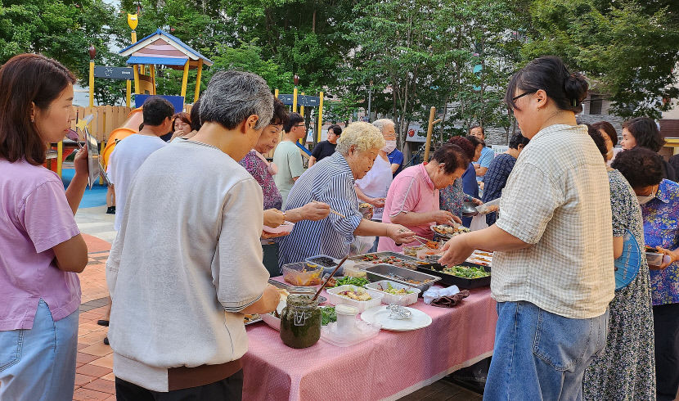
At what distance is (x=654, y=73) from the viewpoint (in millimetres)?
11594

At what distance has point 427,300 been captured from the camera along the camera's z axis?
2629 millimetres

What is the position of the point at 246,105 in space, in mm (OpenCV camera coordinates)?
(-271, -278, 1454)

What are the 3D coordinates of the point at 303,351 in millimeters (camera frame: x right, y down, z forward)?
(-139, 589, 1943)

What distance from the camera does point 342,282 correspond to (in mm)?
2742

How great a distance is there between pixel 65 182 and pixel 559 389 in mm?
14654

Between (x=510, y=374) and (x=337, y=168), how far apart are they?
1625mm

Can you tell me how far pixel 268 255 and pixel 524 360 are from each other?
189 centimetres

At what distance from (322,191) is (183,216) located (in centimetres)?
175

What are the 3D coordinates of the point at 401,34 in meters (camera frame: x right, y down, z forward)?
(2.42, -6.48, 19.48)

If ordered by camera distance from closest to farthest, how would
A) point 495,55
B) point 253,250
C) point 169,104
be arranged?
point 253,250 → point 169,104 → point 495,55

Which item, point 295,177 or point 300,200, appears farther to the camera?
point 295,177

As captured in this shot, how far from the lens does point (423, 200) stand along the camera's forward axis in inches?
152

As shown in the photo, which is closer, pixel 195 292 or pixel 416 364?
pixel 195 292

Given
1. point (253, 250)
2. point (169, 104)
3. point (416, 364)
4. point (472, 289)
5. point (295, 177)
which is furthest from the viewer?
point (295, 177)

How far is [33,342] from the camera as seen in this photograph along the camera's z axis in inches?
63.0

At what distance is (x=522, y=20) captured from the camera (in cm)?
1695

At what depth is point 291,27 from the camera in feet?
72.8

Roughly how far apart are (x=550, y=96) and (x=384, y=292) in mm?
1254

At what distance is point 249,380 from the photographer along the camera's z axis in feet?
6.31

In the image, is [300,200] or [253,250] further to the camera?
[300,200]

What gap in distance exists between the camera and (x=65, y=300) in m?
1.68

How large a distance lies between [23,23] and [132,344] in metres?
19.6
